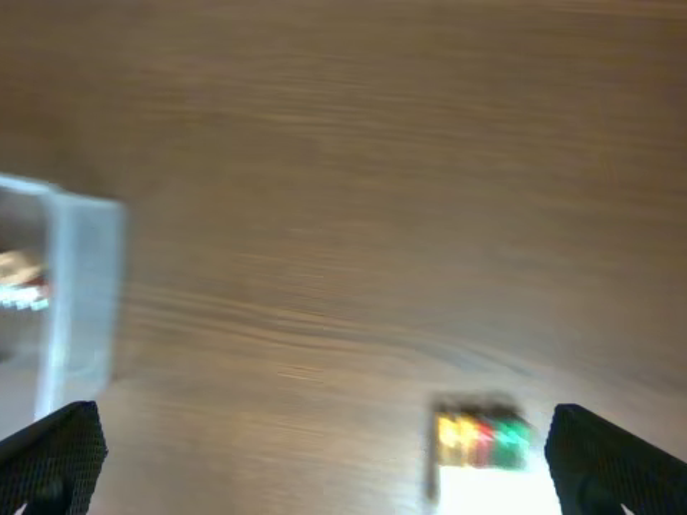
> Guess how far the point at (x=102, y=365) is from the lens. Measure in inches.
~15.3 inches
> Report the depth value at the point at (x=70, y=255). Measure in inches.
~14.9 inches
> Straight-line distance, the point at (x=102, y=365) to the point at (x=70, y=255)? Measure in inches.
~3.9 inches
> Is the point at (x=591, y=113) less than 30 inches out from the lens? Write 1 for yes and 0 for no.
1
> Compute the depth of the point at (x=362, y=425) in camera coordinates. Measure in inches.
~15.1 inches
